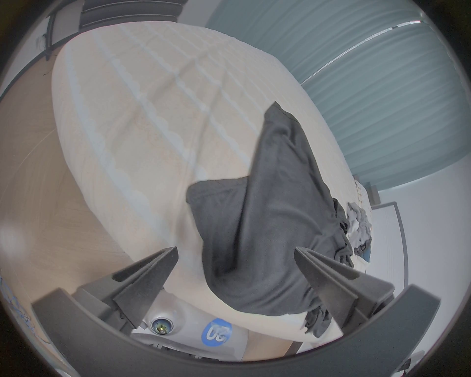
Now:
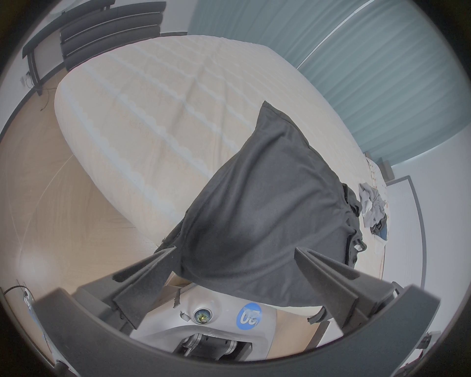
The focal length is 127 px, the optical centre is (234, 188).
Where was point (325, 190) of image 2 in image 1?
[316, 201]
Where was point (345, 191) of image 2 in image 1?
[335, 207]
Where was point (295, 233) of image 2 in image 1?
[281, 244]
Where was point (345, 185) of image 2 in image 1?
[336, 200]
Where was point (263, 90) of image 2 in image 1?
[263, 89]
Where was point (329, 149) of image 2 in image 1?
[322, 162]
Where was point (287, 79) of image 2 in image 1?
[290, 88]
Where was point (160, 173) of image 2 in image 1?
[124, 139]
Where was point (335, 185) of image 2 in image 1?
[326, 198]
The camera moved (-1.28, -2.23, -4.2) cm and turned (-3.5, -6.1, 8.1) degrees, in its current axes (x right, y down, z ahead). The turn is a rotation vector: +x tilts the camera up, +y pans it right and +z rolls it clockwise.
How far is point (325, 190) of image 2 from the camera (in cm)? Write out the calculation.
In image 1: (316, 201)
Lens distortion: too large to triangulate
Depth by eye ≈ 30.6 cm
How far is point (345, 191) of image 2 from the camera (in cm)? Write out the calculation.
In image 1: (335, 207)
Lens distortion: too large to triangulate
Depth by eye ≈ 36.1 cm
